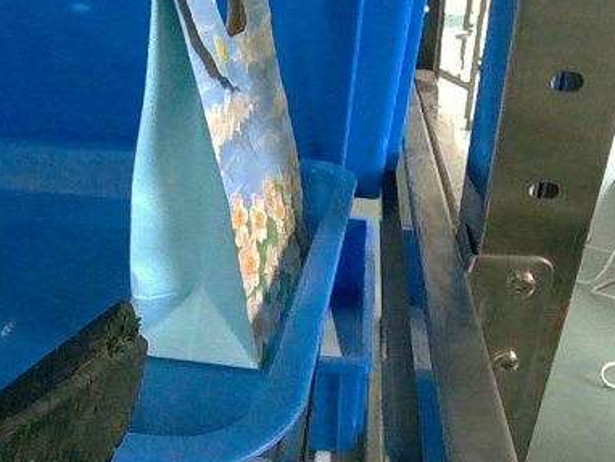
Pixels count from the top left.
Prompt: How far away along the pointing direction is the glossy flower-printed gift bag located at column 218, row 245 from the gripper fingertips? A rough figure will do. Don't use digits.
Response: one hundred twenty-one millimetres

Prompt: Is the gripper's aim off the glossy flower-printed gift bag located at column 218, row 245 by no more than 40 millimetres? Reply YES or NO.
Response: NO

